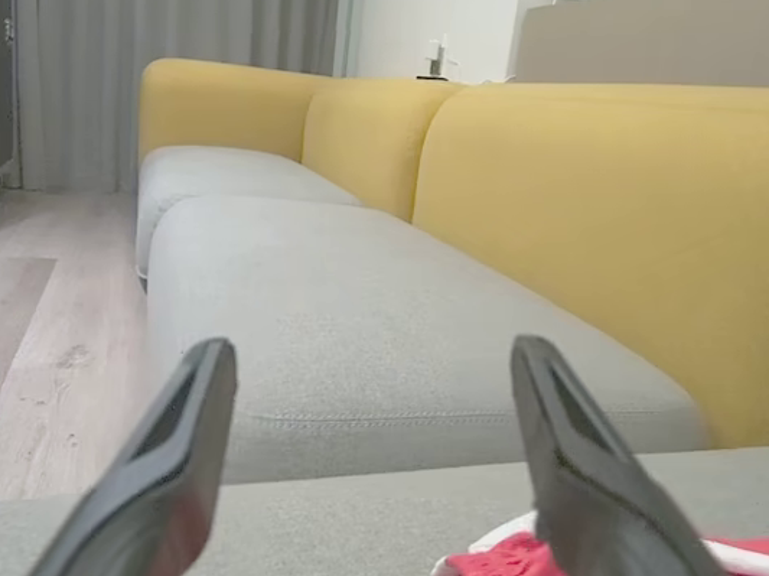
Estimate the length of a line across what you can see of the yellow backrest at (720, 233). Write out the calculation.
Physical span: about 41.4 cm
Edge pixels: (707, 420), (731, 88)
Apparent span = sqrt((731 - 707)^2 + (420 - 88)^2) = 333 px
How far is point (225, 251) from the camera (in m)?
1.043
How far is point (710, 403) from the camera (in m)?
0.811
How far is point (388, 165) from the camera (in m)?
1.804
